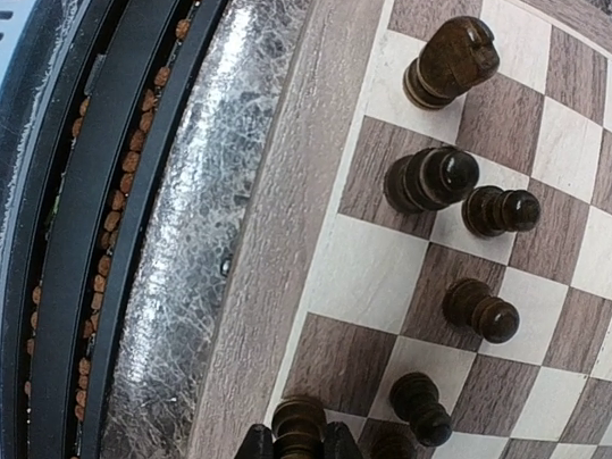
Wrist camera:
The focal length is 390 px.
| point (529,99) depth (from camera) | 0.113 m |
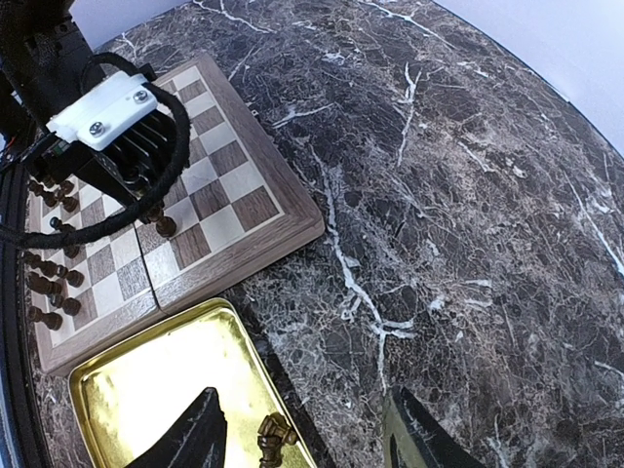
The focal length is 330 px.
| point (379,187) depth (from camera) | 0.290 m |
